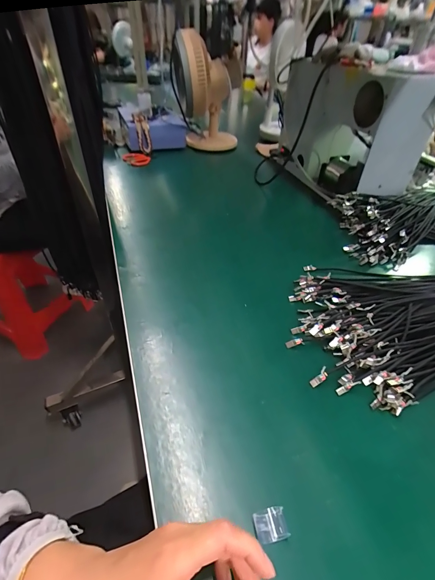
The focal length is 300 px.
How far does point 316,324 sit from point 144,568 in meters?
0.332

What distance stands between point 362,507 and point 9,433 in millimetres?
1141

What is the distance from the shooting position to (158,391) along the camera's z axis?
36.6 centimetres

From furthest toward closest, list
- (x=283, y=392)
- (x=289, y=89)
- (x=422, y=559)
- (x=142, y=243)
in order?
(x=289, y=89), (x=142, y=243), (x=283, y=392), (x=422, y=559)

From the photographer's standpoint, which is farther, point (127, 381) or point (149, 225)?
point (127, 381)

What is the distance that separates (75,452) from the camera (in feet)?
3.393

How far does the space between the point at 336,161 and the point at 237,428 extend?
0.712m

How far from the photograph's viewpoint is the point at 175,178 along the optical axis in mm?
969

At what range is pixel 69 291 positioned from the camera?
2.746 feet

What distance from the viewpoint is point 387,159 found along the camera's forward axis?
0.652 m

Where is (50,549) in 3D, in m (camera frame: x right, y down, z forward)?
(-0.133, 0.207, 0.237)

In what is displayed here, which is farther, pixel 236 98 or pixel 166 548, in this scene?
pixel 236 98

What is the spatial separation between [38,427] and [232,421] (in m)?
1.003

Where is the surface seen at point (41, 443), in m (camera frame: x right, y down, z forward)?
(-0.607, 0.531, 1.027)

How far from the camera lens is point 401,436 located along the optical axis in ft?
1.104

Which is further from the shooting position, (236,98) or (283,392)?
(236,98)

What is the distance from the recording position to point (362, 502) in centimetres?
29.3

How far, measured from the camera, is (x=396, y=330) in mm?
427

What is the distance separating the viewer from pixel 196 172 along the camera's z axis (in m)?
1.001

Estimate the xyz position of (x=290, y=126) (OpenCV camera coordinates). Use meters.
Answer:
(0.215, -0.477, 0.870)

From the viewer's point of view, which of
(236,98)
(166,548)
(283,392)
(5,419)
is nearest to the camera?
(166,548)

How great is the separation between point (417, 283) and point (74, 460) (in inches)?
45.23

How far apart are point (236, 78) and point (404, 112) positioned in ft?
2.154
